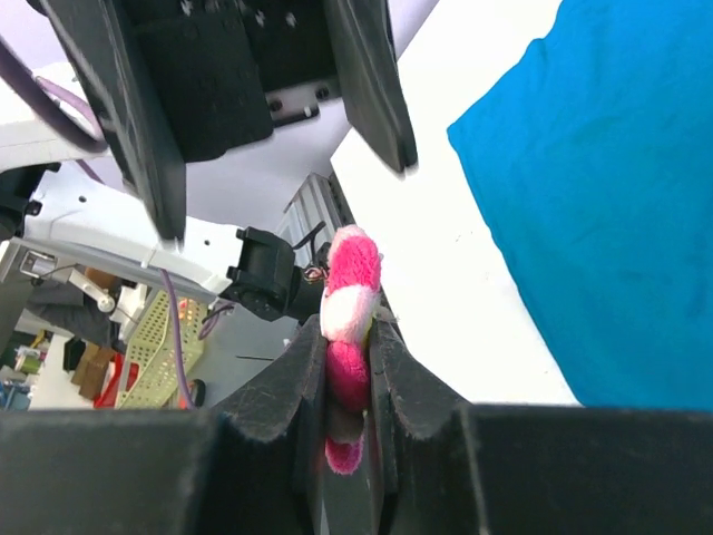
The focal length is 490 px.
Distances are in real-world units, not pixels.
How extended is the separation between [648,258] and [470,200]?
19.4cm

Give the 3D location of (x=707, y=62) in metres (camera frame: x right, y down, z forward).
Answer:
(0.241, -0.140, 0.326)

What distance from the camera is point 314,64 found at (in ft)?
0.64

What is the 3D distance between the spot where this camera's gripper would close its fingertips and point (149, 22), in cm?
12.3

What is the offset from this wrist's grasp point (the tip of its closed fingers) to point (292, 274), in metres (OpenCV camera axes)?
(-0.074, -0.009, 0.429)

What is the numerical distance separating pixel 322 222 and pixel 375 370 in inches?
24.65

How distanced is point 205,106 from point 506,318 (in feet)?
0.98

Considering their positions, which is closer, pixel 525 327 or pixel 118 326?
pixel 525 327

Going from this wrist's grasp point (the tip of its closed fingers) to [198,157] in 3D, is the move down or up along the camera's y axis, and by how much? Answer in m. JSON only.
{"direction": "up", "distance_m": 0.061}

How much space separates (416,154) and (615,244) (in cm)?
26.7

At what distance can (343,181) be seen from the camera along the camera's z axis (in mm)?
731

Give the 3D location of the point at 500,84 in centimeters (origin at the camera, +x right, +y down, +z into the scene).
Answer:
(15.0, -19.1, 50.0)

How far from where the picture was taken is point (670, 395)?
277 millimetres

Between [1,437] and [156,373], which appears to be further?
[156,373]

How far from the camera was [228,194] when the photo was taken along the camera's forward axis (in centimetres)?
81.8

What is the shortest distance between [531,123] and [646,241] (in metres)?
0.17

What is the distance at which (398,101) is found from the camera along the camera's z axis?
0.13m

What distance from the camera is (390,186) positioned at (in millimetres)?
613

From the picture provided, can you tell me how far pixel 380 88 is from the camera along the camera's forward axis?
0.426 feet

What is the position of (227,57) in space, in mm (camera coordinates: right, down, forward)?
(-47, -77, 177)

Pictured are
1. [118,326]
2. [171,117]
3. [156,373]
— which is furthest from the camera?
[118,326]

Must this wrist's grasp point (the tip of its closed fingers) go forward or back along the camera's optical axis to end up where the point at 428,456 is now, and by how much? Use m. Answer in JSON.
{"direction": "back", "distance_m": 0.104}

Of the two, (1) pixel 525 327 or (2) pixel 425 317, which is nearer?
(1) pixel 525 327

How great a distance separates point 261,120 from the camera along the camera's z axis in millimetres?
192

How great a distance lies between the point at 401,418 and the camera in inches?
2.78

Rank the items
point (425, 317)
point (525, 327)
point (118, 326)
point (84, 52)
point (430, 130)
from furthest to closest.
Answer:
point (118, 326) → point (430, 130) → point (425, 317) → point (525, 327) → point (84, 52)

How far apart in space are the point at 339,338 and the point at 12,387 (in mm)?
3046
